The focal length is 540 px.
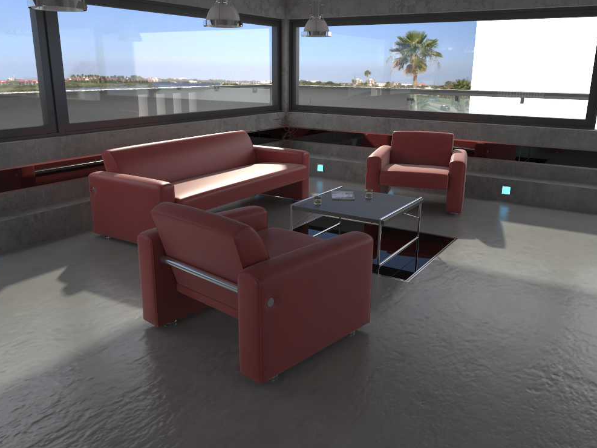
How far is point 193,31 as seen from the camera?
7287mm

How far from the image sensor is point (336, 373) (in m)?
3.10

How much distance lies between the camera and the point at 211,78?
25.4 ft

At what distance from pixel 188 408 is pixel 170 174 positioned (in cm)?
358

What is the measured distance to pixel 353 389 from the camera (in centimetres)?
295

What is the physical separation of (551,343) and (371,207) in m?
2.12

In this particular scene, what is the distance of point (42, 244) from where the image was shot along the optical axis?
5.29 meters

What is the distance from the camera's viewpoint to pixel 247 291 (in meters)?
2.81

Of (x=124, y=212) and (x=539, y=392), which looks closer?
(x=539, y=392)

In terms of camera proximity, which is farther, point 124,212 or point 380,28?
point 380,28

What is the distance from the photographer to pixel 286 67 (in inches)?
354

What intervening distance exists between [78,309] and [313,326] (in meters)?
1.84

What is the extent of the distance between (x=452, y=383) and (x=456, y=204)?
370 centimetres

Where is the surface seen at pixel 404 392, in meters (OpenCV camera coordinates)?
(0.58, 0.92, 2.92)

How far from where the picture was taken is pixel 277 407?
110 inches

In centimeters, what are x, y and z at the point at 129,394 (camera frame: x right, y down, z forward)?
(-91, 91, 289)

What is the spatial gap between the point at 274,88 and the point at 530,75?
13.1 ft

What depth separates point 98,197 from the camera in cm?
534

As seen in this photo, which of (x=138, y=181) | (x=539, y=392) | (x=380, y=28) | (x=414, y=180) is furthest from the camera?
(x=380, y=28)

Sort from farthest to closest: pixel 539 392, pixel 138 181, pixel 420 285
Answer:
1. pixel 138 181
2. pixel 420 285
3. pixel 539 392

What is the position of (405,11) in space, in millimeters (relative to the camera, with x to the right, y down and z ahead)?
(1540, -3058, 7686)

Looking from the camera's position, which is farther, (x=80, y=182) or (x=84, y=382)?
(x=80, y=182)

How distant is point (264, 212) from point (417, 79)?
4.90 metres
